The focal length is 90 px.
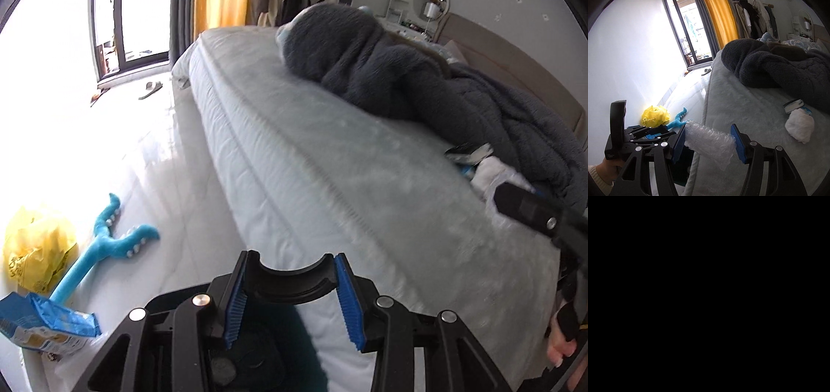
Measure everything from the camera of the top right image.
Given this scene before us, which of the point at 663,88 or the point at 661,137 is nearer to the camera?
the point at 661,137

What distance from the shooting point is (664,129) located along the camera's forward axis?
22.1 centimetres

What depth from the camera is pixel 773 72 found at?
0.214 meters

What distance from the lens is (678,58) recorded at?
1.857m

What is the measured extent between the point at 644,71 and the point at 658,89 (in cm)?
33.9

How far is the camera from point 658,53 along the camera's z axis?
120.9cm

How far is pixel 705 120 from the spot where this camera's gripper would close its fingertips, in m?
0.128

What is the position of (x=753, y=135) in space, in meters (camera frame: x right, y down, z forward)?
(0.090, 0.069, 0.164)

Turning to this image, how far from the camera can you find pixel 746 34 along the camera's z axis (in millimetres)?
1204

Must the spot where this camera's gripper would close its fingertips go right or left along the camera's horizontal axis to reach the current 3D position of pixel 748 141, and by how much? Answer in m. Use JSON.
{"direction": "right", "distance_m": 0.037}

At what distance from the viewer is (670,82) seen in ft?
4.970

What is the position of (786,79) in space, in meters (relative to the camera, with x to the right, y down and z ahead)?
(0.222, -0.065, 0.193)

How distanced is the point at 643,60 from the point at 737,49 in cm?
119.6

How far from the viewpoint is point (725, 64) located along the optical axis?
0.387m

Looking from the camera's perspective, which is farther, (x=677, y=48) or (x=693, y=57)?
(x=693, y=57)

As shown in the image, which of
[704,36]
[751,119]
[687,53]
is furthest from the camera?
[687,53]

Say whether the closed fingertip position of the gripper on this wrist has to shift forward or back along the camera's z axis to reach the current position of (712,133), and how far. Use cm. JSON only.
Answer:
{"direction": "back", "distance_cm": 2.9}

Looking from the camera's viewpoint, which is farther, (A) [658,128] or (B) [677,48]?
(B) [677,48]

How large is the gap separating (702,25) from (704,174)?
2.387 metres

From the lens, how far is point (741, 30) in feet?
3.874

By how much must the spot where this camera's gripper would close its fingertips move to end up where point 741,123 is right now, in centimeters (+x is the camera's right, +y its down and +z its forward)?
(7.3, 1.3, 6.9)

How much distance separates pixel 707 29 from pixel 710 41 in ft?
0.878

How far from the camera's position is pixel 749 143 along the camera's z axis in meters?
0.072

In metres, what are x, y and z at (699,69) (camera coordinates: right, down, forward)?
(-0.218, -0.710, 1.991)

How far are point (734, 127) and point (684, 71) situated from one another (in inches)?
85.96

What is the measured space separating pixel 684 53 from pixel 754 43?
2.154m

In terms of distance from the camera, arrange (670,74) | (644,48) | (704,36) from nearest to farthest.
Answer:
1. (644,48)
2. (670,74)
3. (704,36)
